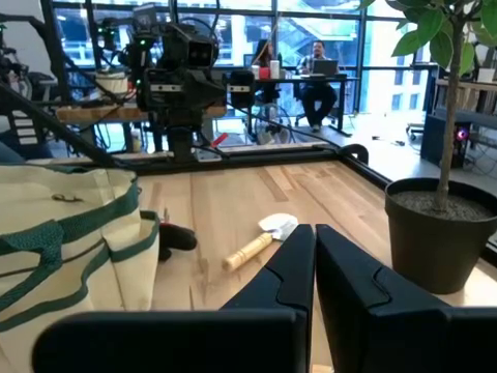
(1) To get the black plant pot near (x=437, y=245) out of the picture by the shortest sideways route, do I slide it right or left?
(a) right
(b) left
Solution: (a)
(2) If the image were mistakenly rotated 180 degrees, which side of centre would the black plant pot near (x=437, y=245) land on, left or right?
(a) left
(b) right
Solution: (a)
